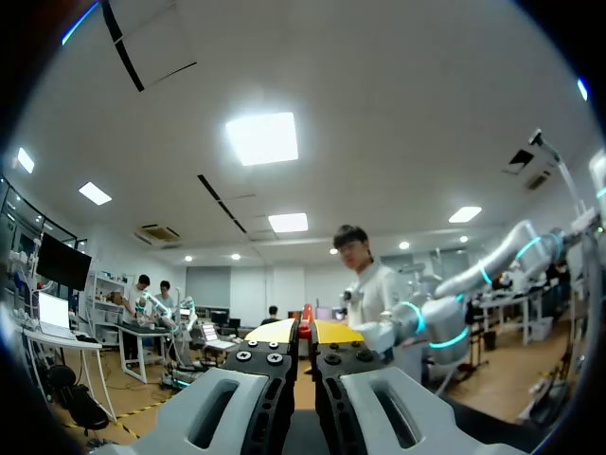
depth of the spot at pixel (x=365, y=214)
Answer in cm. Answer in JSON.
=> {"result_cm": 330.2}
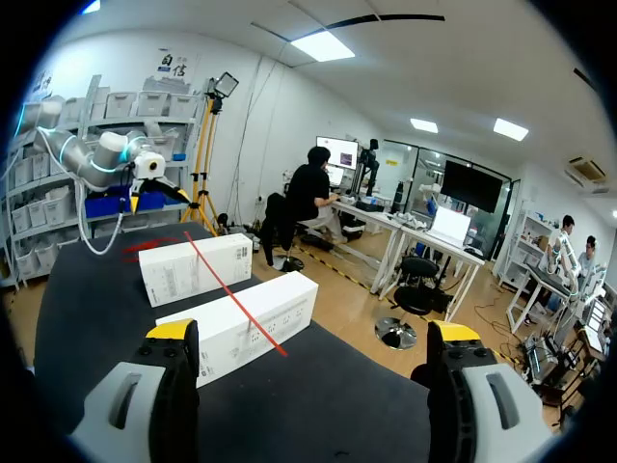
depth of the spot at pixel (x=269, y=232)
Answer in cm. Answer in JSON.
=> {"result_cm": 175.7}
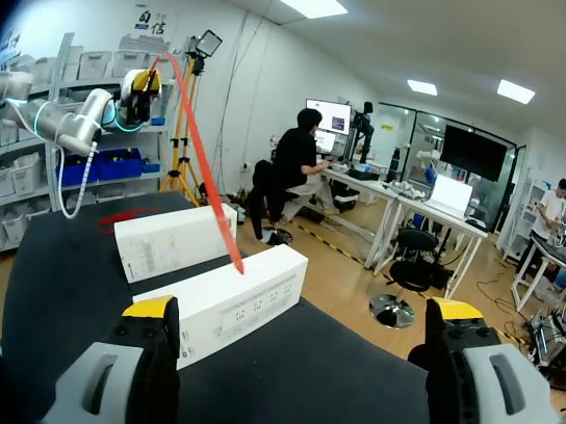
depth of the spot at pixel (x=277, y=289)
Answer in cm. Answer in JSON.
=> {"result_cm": 32.9}
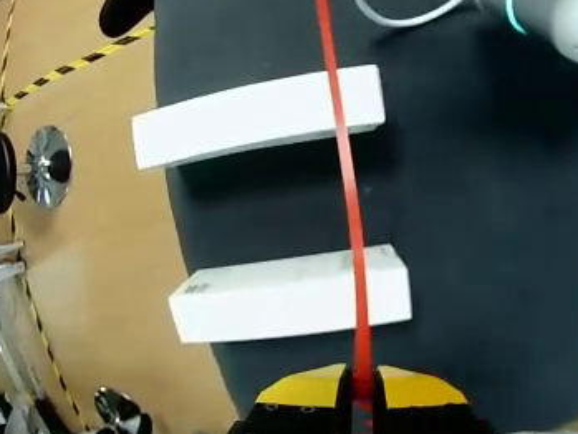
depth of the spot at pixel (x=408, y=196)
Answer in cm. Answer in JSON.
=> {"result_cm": 45.1}
